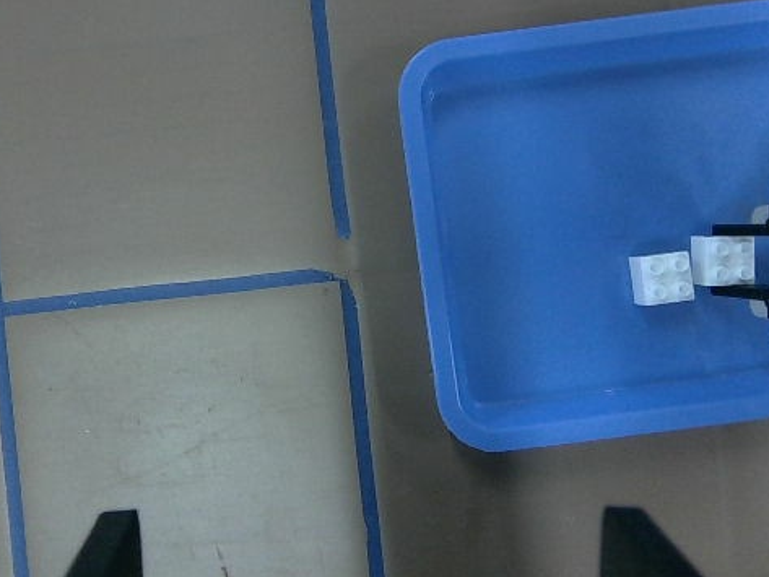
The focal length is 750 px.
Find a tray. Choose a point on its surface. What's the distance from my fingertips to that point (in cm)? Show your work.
Where the fingertips would meet: at (374, 517), depth ≈ 16.0 cm
Tray: at (574, 147), depth ≈ 51.3 cm
Forward = object depth - fingertip depth = 51.3 - 16.0 = 35.3 cm
Right of the fingertips ≈ 16.3 cm
Down from the fingertips ≈ -12.5 cm
Straight-line distance = √(forward² + right² + down²) = √(35.3² + 16.3² + (-12.5)²) = 40.8 cm
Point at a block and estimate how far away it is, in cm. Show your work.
Pixel: (660, 277)
Edges: (631, 282), (690, 275)
Size in the image = √((690 - 631)² + (282 - 275)²) = 59 px
Real size ≈ 3.7 cm
Depth = focal length × real size / size in the image = 750 × 3.7 / 59 = 47.0 cm
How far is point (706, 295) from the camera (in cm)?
51.0
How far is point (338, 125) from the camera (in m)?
0.517
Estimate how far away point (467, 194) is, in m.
0.513
